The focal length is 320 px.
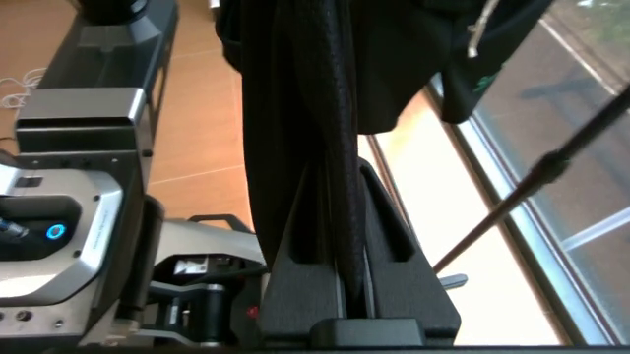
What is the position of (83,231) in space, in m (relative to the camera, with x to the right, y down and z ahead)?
(-0.235, 0.055, 0.320)

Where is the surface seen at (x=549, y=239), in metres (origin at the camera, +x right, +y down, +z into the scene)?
(0.838, 0.221, 1.119)

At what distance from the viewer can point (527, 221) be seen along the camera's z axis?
1.167 m

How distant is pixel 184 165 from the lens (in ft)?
4.482

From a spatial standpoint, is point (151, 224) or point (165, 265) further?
point (165, 265)

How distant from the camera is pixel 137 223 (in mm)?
381

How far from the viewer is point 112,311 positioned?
33.0 cm

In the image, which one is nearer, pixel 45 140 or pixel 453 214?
pixel 45 140

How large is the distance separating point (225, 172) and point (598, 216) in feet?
4.319

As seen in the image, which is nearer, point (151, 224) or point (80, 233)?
point (80, 233)

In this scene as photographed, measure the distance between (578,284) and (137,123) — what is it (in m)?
1.347

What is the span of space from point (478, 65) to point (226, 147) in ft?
3.468

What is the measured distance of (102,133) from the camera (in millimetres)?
381

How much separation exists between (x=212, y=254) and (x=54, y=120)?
659 mm

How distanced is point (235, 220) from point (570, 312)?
1.116m

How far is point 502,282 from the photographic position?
1110mm

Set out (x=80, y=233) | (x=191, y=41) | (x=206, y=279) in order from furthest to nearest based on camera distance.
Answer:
(x=191, y=41) → (x=206, y=279) → (x=80, y=233)

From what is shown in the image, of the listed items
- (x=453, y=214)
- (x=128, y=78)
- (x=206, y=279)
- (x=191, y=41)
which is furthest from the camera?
(x=191, y=41)

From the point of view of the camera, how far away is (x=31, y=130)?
14.91 inches

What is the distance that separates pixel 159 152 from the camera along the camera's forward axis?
55.37 inches

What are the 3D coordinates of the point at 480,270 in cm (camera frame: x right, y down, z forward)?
(59.9, 33.6, 113.4)

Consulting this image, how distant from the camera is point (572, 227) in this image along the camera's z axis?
3.539 feet

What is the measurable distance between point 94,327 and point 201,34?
1850mm
